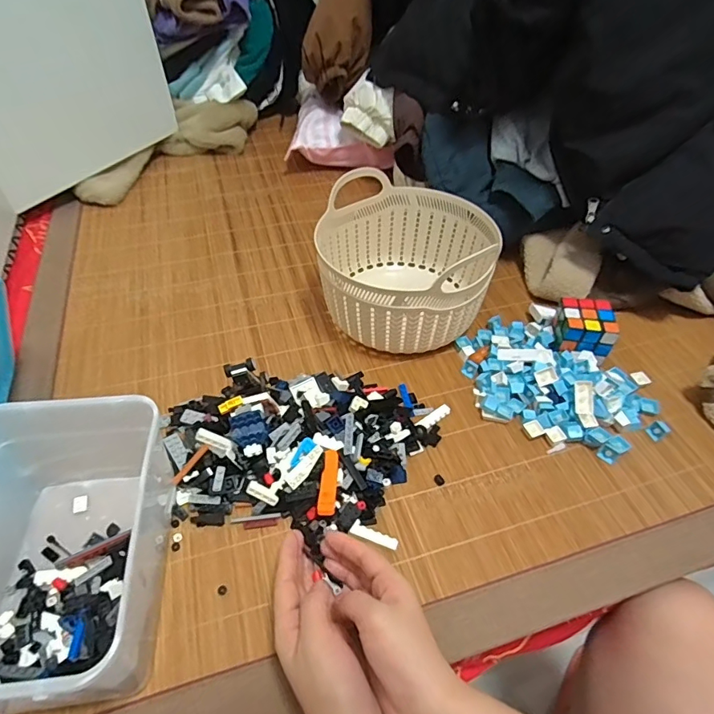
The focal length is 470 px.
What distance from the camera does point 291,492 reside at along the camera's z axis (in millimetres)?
475

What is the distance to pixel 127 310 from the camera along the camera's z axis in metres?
0.666

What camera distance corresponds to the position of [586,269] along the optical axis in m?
0.663

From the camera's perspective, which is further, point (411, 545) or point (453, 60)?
point (453, 60)

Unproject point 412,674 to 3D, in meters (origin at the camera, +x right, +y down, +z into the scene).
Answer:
(0.036, 0.205, 0.304)

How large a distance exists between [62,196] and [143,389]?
51.2 cm

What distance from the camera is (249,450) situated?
0.467 m

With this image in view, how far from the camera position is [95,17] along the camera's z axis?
786mm

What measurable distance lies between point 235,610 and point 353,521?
12.8 cm

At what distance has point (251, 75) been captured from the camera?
3.260ft

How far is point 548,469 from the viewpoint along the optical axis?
0.504 m

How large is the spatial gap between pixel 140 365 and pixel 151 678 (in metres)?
0.350

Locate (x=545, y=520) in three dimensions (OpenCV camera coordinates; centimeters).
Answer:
(18.5, 16.1, 46.4)

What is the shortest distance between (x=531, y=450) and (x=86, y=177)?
88.1 centimetres

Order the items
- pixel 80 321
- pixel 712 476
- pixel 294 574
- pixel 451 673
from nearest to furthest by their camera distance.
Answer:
pixel 451 673 → pixel 294 574 → pixel 712 476 → pixel 80 321

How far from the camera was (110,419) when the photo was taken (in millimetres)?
424

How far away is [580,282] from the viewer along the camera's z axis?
0.657m

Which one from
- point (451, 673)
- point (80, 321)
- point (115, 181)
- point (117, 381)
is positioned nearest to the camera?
point (451, 673)

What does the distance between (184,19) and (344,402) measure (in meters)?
0.764

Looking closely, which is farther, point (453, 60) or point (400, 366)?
point (453, 60)

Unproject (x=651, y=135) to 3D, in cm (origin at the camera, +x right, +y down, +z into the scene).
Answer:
(37.5, -28.2, 60.2)

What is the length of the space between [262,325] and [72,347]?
24.5 cm
